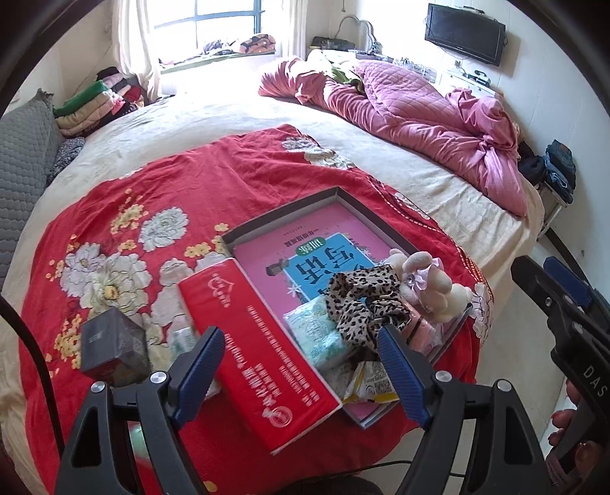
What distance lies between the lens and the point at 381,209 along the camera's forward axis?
40.5 centimetres

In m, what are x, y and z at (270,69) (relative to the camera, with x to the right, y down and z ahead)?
(-0.149, -0.897, 0.780)

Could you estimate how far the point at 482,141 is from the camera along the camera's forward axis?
541 millimetres

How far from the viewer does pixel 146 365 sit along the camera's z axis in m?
0.226

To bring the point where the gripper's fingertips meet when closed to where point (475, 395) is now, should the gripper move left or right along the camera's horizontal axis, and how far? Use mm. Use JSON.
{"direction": "right", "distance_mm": 63}

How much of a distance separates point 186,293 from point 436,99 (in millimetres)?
1021

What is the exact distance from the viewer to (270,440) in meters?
0.135

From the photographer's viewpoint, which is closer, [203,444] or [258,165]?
[203,444]

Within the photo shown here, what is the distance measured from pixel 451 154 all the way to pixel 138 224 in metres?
0.802

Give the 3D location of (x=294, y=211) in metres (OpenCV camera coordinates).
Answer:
(-0.014, -0.090, 0.372)

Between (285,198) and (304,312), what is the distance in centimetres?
24.0

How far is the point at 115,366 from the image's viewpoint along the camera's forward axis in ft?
0.592

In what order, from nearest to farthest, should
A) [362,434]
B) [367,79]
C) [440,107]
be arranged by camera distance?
1. [362,434]
2. [440,107]
3. [367,79]

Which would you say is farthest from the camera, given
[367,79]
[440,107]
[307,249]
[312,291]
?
[367,79]

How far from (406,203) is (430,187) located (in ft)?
0.473

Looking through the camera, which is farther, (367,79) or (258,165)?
(367,79)

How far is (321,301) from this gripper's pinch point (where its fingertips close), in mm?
134

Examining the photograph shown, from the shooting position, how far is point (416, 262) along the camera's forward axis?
0.245 meters

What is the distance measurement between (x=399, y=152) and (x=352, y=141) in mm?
144

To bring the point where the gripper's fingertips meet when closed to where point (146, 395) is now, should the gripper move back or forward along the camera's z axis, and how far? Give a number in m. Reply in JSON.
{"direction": "back", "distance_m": 0.072}

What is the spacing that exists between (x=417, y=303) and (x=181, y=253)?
0.340m

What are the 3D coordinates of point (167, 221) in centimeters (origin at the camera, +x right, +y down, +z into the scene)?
(-25.4, -8.5, 38.1)

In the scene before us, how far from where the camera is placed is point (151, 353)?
24.0 cm

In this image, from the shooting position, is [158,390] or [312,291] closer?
[158,390]

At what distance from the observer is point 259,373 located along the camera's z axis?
0.166 m

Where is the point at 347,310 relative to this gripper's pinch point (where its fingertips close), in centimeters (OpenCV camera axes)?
(4.3, 0.7, 9.0)

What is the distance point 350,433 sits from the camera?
0.668ft
